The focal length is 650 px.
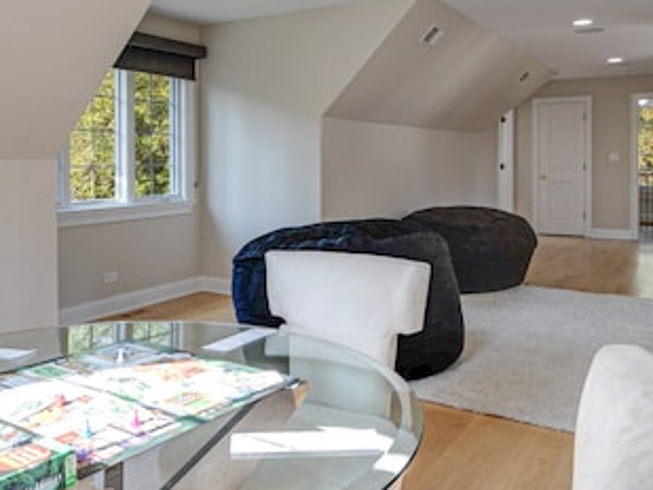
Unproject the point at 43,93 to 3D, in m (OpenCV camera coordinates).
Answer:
(-1.34, -0.72, 2.97)

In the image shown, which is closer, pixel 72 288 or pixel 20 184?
pixel 20 184

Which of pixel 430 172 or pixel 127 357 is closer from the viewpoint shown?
pixel 127 357

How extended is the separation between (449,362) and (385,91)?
8.93 ft

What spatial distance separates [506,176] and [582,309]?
5242mm

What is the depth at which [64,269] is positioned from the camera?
14.9ft

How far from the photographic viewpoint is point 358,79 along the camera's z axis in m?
4.94

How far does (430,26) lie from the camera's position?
5.05 metres

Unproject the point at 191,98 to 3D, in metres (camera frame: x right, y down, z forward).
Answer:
(-1.18, -1.28, 5.50)

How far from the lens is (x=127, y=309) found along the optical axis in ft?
16.4

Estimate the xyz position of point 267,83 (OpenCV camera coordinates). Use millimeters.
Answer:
(-492, -1345, 5247)

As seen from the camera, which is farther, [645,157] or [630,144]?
[645,157]

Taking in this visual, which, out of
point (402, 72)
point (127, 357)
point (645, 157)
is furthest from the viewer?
point (645, 157)

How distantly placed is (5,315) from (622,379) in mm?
3034

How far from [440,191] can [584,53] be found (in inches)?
87.9

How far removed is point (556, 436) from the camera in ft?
9.53

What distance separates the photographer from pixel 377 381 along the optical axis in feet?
5.41

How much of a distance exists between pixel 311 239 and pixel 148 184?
1783mm

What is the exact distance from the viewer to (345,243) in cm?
378

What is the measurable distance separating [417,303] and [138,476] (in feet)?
3.46

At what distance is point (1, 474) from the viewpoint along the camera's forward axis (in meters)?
0.98

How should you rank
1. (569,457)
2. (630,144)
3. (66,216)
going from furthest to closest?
(630,144) > (66,216) > (569,457)

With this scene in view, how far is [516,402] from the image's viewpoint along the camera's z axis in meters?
3.25
